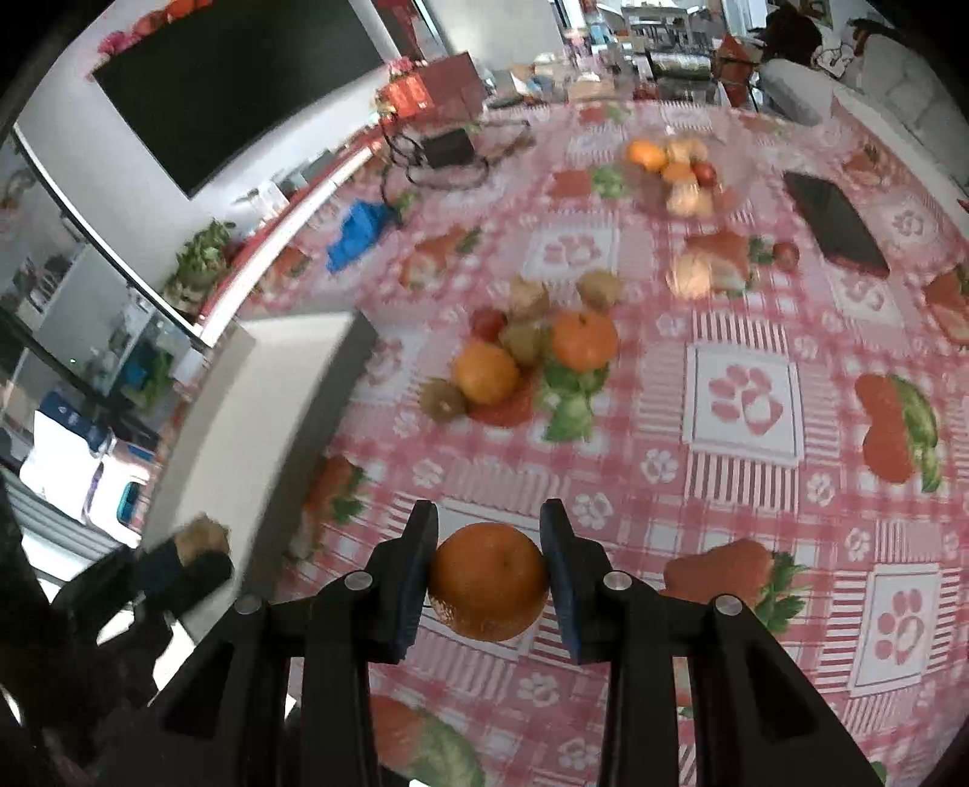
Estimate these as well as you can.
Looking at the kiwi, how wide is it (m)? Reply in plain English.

It's about 0.029m across.

